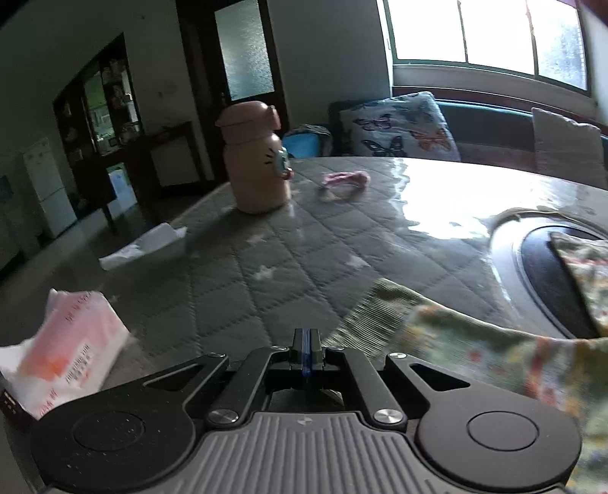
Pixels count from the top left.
Of the surface at (233,219) and the surface at (365,117), the one sitting further away is the surface at (365,117).
Measured point to point, the surface at (102,217) and the surface at (381,398) are 409.8 centimetres apart.
As the crow flies, the surface at (233,219) to the surface at (196,206) is 11.8 centimetres.
Judging by eye, the surface at (448,70) is 171.3 centimetres from the camera.
Between the surface at (201,311) and the surface at (381,398), the one lying at greater depth is the surface at (201,311).
